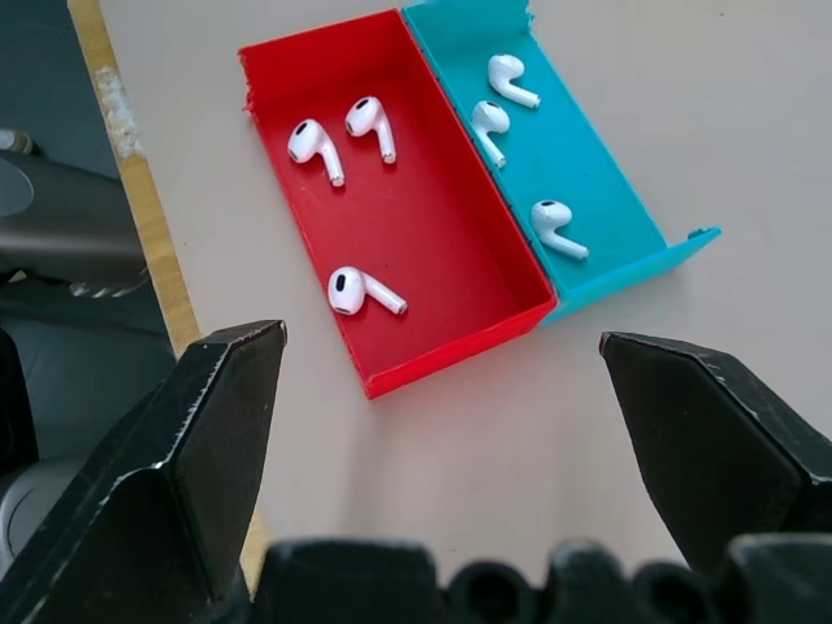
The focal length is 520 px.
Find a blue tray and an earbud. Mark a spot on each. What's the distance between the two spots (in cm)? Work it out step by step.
Blue tray: at (559, 159), depth ≈ 24.5 cm
Earbud: at (310, 139), depth ≈ 22.4 cm
Gap across the image ≈ 11.5 cm
Depth gap = 24.5 − 22.4 = 2.1 cm
Straight-line distance = √(gap across the image² + depth gap²) = √(11.5² + 2.1²) = 11.7 cm
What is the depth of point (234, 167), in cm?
23.5
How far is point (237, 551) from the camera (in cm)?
7.5
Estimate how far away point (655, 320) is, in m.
0.221
